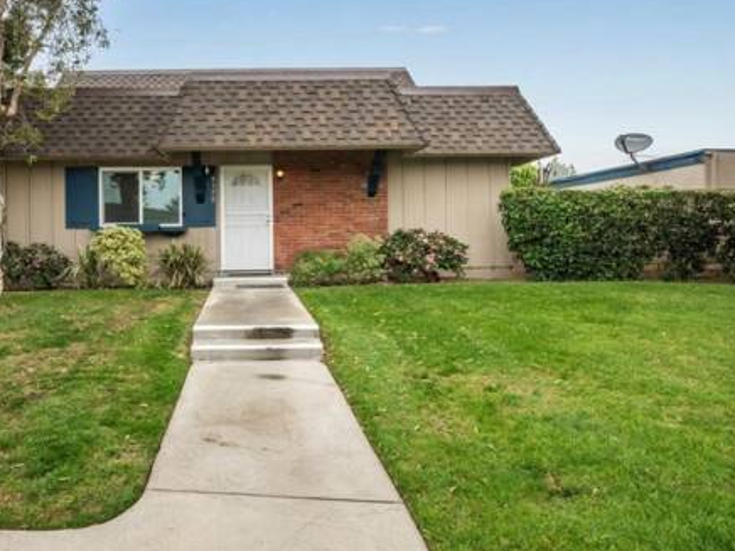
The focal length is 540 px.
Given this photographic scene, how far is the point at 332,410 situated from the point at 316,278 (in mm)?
5536

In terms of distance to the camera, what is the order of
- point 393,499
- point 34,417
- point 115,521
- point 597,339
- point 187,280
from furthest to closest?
point 187,280
point 597,339
point 34,417
point 393,499
point 115,521

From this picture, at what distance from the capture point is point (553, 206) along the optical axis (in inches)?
423

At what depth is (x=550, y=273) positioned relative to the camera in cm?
1091

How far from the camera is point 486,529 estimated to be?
2867mm

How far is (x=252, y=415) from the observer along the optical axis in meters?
4.13

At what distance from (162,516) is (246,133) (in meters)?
7.71

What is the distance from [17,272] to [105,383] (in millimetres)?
6555

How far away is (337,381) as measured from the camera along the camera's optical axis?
196 inches

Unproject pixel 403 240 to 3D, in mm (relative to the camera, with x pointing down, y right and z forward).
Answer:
(-693, 575, 10390)

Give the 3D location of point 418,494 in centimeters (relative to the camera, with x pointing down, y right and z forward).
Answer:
(122, 25, 318)

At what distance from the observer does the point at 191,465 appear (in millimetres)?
3285

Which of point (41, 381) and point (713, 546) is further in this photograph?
point (41, 381)

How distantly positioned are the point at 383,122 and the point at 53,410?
7710 mm

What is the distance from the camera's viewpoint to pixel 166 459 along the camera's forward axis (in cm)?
334

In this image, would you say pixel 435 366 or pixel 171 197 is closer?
pixel 435 366

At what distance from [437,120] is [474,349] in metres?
6.70

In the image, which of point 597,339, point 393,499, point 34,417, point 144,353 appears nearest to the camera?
point 393,499

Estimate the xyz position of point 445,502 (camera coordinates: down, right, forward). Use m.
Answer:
(1.22, 0.38, 3.10)

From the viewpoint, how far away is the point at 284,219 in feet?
35.0

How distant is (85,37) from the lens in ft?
27.3

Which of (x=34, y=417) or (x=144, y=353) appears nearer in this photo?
(x=34, y=417)

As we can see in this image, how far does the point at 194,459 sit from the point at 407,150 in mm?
8101
